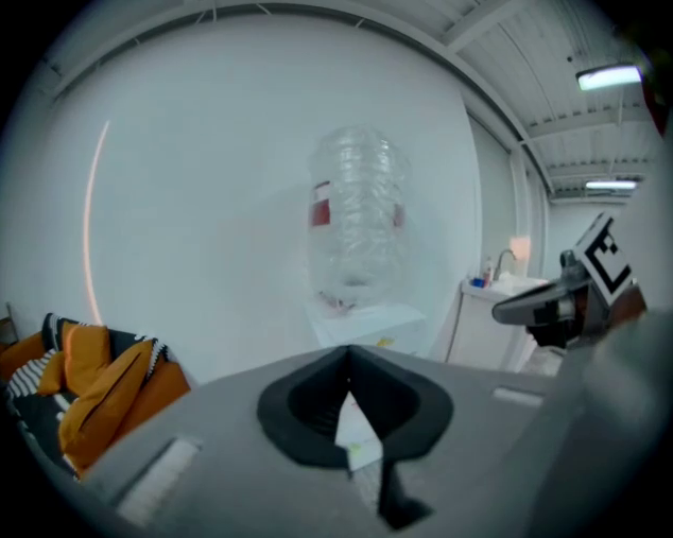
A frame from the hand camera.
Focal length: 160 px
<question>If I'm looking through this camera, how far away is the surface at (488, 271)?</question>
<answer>Around 745 millimeters.</answer>
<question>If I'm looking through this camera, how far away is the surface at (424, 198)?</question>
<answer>Around 724 millimeters.</answer>
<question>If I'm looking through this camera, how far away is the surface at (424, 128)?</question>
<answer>Around 676 millimeters.</answer>
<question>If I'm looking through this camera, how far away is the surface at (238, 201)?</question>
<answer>Around 467 millimeters.</answer>
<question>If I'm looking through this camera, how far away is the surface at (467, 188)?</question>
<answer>Around 807 millimeters.</answer>
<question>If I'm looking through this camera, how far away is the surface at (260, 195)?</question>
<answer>Around 483 millimeters.</answer>
